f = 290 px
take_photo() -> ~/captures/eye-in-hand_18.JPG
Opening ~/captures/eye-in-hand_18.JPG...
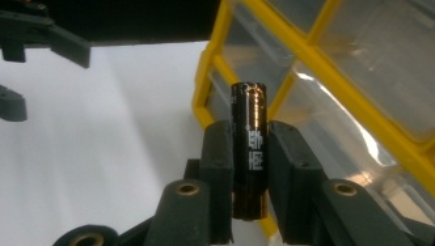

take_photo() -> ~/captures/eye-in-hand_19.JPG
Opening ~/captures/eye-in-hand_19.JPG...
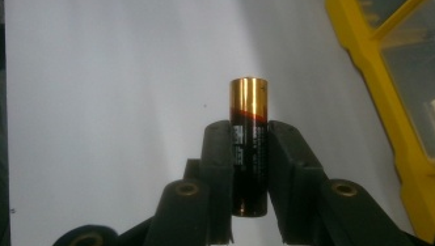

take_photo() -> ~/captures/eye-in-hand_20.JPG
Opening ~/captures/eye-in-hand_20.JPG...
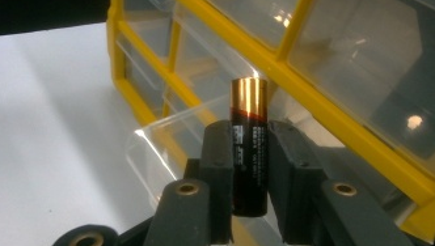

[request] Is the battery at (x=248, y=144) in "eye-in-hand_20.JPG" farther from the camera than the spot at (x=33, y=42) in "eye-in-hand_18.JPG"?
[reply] No
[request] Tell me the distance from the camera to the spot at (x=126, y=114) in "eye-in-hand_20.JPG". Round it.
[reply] Roughly 0.42 m
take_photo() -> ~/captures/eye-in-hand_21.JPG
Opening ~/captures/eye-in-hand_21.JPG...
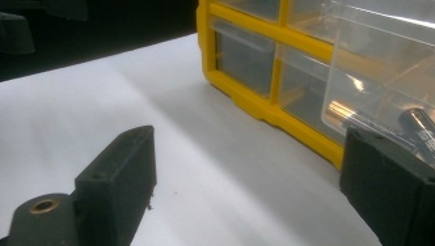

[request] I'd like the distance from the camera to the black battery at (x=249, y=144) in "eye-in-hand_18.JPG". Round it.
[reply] Roughly 0.09 m
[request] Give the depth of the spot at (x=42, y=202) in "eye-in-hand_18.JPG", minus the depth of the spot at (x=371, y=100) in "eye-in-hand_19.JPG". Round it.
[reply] 0.05 m
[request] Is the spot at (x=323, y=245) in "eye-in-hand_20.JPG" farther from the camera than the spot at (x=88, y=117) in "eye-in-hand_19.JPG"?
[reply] No
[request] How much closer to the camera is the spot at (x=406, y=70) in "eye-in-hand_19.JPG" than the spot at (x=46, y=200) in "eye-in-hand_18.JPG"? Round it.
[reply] 0.09 m
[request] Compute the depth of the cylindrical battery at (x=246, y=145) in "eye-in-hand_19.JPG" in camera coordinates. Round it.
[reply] Roughly 0.09 m
